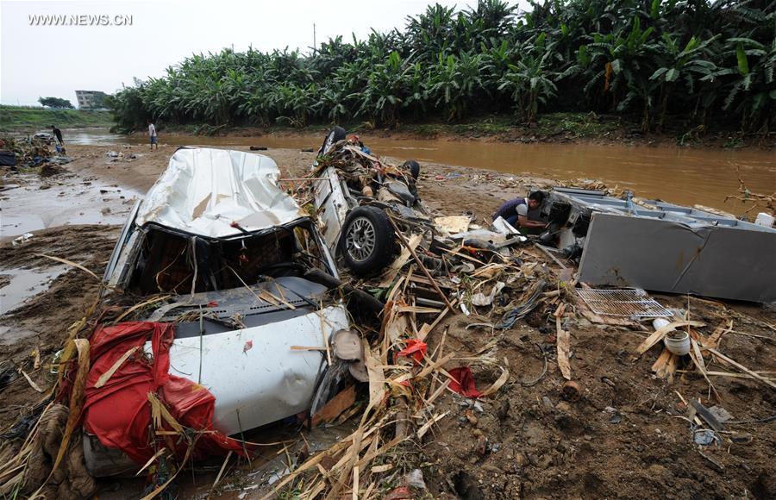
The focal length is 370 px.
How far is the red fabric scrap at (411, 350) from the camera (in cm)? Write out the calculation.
Edges: (398, 351), (423, 360)
Real size: about 23.6 cm
Apparent size = sqrt((423 - 398)^2 + (360 - 351)^2) = 27 px
Distance from the camera = focal length * real size / apparent size = 370 * 23.6 / 27 = 323.4 cm
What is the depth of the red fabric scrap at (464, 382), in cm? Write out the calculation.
Edges: (448, 372), (481, 395)
Real size: about 33.6 cm
Apparent size = sqrt((481 - 448)^2 + (395 - 372)^2) = 40 px
Distance from the camera = focal length * real size / apparent size = 370 * 33.6 / 40 = 310.8 cm
